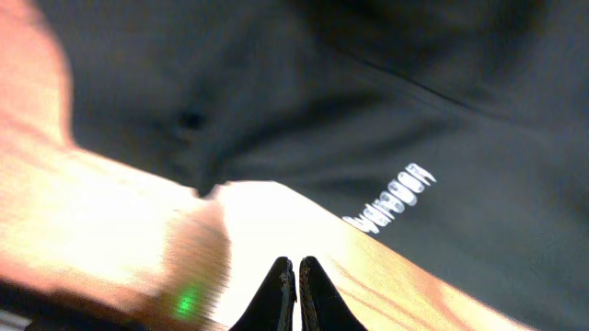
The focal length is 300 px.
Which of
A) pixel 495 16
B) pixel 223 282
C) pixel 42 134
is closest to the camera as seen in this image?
pixel 495 16

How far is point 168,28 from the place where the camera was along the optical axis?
155mm

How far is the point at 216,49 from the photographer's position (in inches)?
6.28

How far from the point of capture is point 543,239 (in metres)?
0.209

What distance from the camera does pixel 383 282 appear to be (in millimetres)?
226

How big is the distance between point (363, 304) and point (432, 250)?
0.070m

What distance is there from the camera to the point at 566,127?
0.577 feet

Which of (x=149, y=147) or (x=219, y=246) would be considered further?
(x=219, y=246)

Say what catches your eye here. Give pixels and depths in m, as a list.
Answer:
- black cloth [386,119]: 0.175 m

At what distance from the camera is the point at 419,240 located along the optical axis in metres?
0.210

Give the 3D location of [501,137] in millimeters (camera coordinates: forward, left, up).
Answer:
(178, -123, 17)

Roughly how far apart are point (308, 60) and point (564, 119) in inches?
6.09

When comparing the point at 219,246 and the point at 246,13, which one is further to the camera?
the point at 219,246

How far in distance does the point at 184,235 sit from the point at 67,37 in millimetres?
136

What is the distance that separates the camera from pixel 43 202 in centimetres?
19.9

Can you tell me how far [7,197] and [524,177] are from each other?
339 mm

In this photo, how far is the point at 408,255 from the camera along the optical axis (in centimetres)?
21.5

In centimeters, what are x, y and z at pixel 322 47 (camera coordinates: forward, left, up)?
(15.9, -1.4, 6.3)
